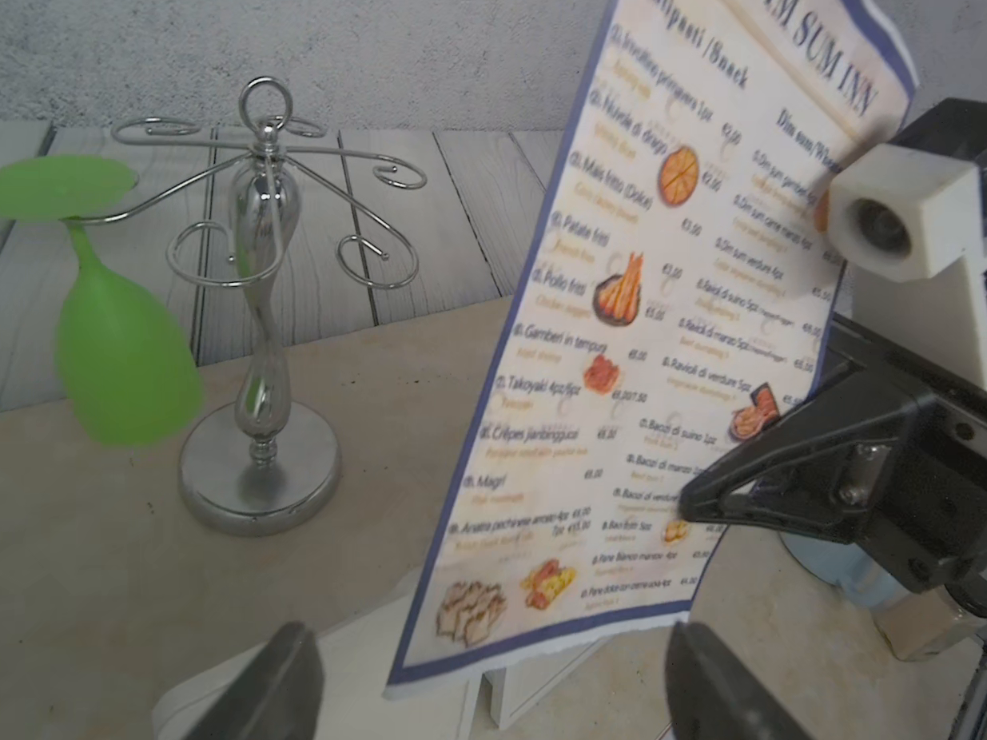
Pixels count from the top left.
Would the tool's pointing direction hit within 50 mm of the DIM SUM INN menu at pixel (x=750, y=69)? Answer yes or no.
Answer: no
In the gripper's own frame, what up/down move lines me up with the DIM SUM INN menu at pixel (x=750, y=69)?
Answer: up by 83 mm
